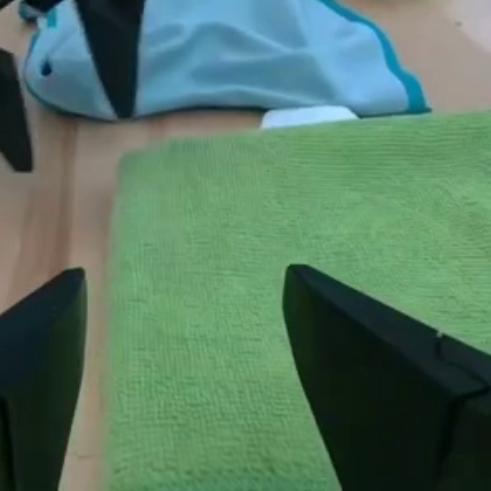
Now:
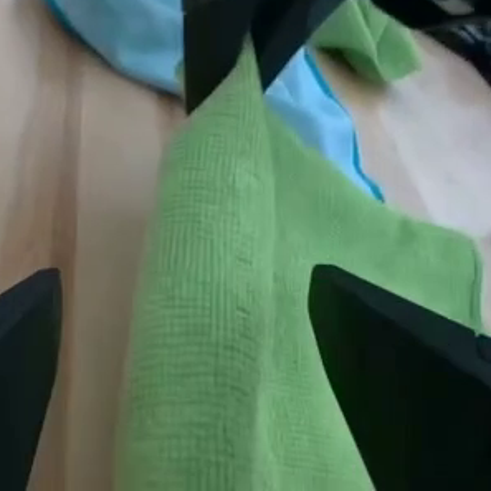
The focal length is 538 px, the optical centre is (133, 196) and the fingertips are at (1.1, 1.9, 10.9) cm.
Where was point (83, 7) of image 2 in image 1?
[57, 91]
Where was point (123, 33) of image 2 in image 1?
[96, 93]
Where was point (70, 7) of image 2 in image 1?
[51, 96]
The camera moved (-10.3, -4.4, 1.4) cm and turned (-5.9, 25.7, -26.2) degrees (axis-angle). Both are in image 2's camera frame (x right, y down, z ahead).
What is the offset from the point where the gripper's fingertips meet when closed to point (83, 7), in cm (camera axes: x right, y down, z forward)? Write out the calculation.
Match in image 1: (57, 91)
Lens distortion: small
Corrected for the turn = (57, 91) rotated by (5.9, -25.7, 26.2) degrees = (-138, -78)
Shift in x = -138 - 83 = -221 px
Pixels from centre = -138 - 133 = -271 px
Depth = (focal length · move right - pixels from centre · move ahead) / shift = (538 · (-10.3) - (-271) · 1.4) / (-221) = (-5541.4 - (-379.4)) / (-221) = -5162 / (-221) = 23.4 cm
Right of the camera = (x - centre x) · depth / focal length = (83 - 133) · 23.4 / 538 = -2.2 cm
Down from the camera = (y - centre y) · depth / focal length = (7 - 196) · 23.4 / 538 = -8.2 cm
From the fingertips = (right, down, depth) - fingertips = (-2.2, -8.2, 23.4) - (1.1, 1.9, 10.9) = (-3.3, -10.1, 12.5) cm
Would closing now pinch that exact spot? no
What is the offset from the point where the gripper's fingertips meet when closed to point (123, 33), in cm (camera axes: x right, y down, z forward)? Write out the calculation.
Match in image 1: (96, 93)
Lens distortion: small
Corrected for the turn = (96, 93) rotated by (5.9, -25.7, 26.2) degrees = (-93, -48)
Shift in x = -93 - 123 = -216 px
Pixels from centre = -93 - 133 = -226 px
Depth = (focal length · move right - pixels from centre · move ahead) / shift = (538 · (-10.3) - (-226) · 1.4) / (-216) = (-5541.4 - (-316.4)) / (-216) = -5225 / (-216) = 24.2 cm
Right of the camera = (x - centre x) · depth / focal length = (123 - 133) · 24.2 / 538 = -0.4 cm
Down from the camera = (y - centre y) · depth / focal length = (33 - 196) · 24.2 / 538 = -7.3 cm
From the fingertips = (right, down, depth) - fingertips = (-0.4, -7.3, 24.2) - (1.1, 1.9, 10.9) = (-1.5, -9.2, 13.3) cm
Would closing now pinch that exact spot? no
